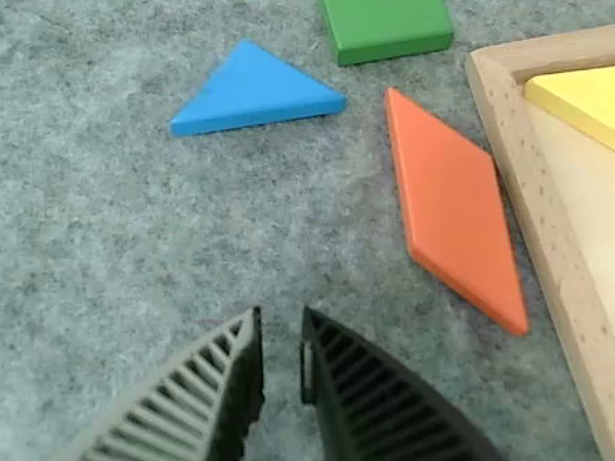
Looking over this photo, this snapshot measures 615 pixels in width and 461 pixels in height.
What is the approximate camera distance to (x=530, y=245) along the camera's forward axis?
0.155 m

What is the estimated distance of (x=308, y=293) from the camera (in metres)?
0.152

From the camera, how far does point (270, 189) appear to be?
15.9 centimetres

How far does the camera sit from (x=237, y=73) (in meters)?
0.166

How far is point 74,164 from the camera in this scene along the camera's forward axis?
0.163m

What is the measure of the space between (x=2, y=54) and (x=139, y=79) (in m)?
0.037

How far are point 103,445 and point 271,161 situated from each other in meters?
0.088

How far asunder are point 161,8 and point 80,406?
10.7 cm

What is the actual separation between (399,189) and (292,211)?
0.028m

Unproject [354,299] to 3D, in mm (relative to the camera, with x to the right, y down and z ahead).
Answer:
(11, 17, 152)

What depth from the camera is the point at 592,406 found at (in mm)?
139

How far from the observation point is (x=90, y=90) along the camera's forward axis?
171 mm

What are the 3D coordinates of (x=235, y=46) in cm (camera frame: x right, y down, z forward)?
(-2.0, -5.2, 17.6)

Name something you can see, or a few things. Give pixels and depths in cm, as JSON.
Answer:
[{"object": "parallelogram", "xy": [454, 209], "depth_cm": 15.2}]

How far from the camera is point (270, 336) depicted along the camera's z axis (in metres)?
0.149
